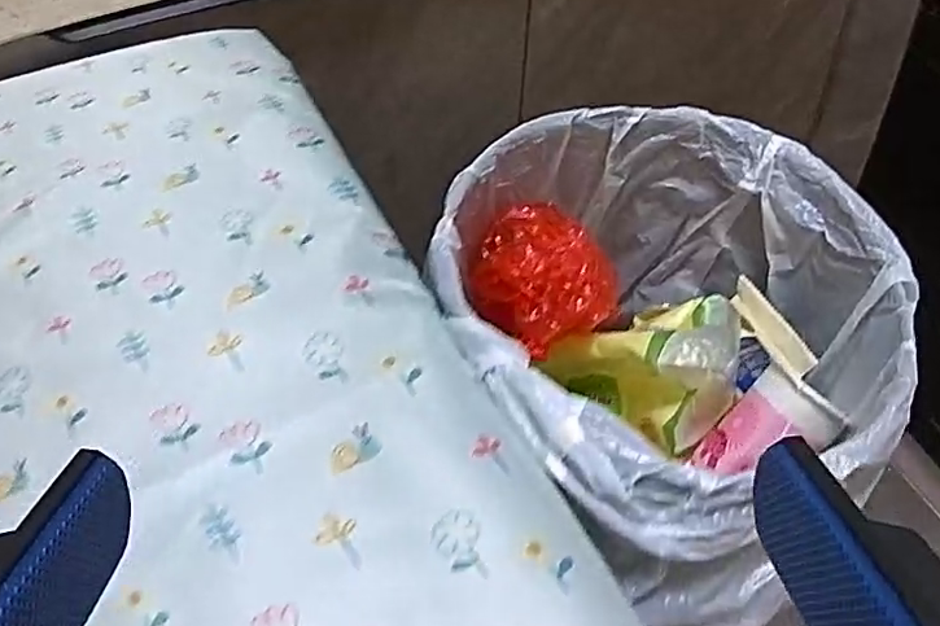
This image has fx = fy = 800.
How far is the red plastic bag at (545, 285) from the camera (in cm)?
43.9
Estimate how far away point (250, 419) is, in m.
0.294
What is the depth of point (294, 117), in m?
0.454
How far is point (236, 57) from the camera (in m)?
0.512
